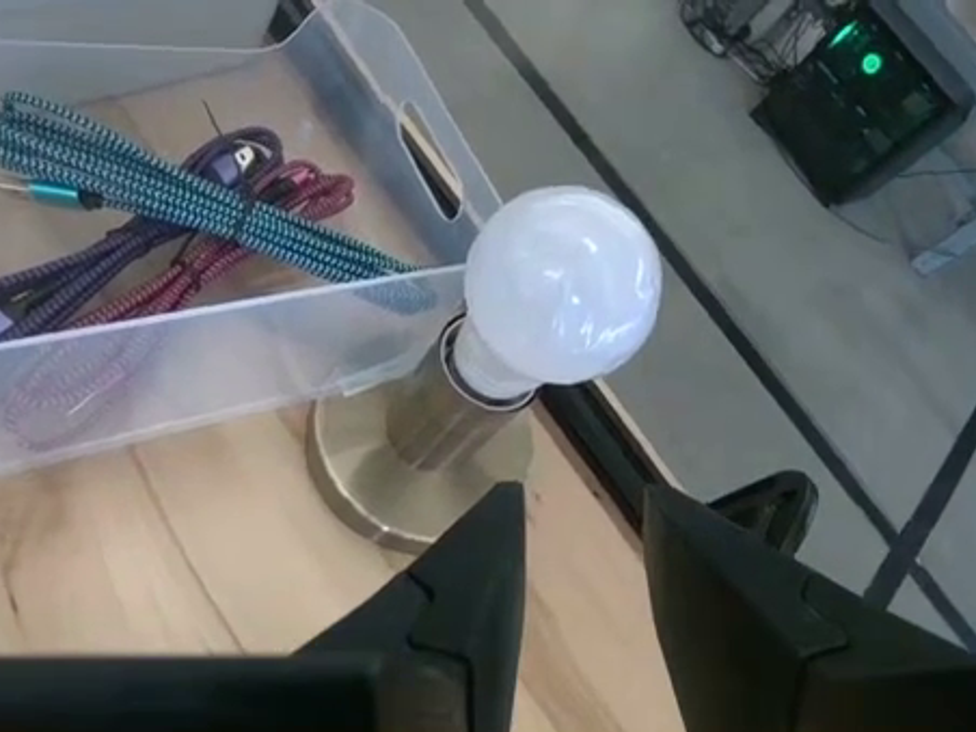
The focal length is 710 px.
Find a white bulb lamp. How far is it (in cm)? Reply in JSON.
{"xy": [419, 441], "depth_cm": 27.1}
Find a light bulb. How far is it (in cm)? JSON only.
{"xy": [564, 262], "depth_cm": 19.4}
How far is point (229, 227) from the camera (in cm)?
26.6
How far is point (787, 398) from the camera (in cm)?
191.0
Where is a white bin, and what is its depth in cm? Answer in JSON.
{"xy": [286, 342], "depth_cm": 22.5}
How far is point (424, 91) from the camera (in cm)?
27.7
